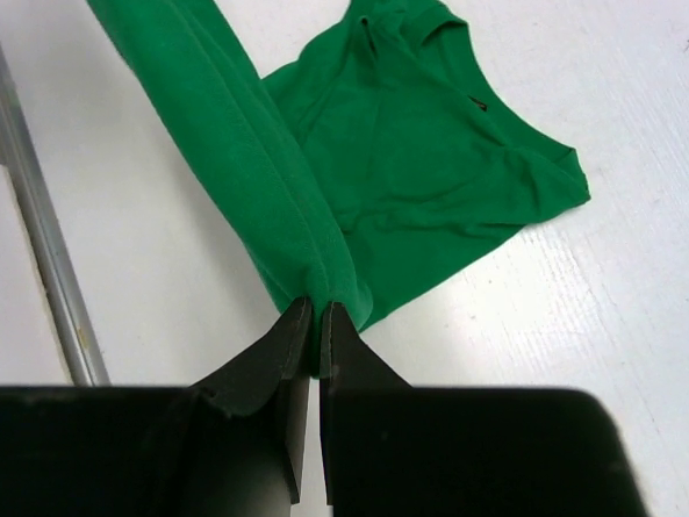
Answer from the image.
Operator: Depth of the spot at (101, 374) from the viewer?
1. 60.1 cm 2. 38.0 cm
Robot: 2
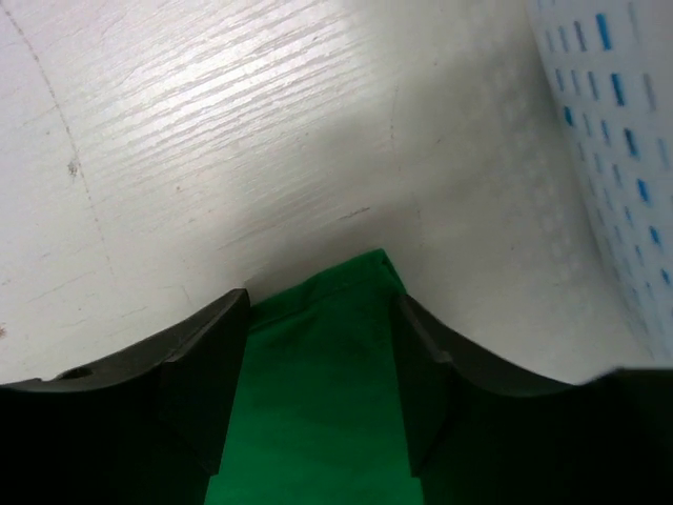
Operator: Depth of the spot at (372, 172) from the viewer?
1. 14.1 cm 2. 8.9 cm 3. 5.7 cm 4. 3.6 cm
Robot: 1
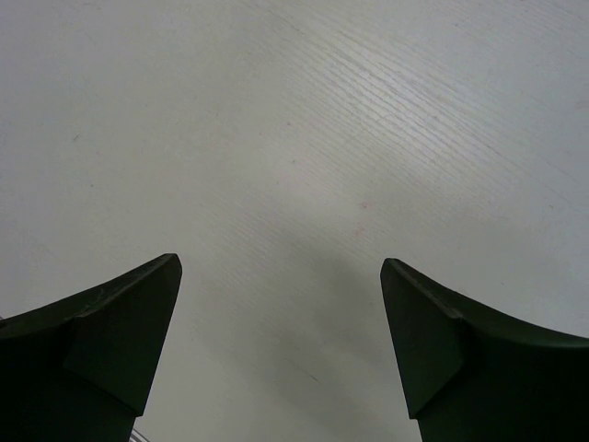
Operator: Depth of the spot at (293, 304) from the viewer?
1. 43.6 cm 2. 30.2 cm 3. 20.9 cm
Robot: 2
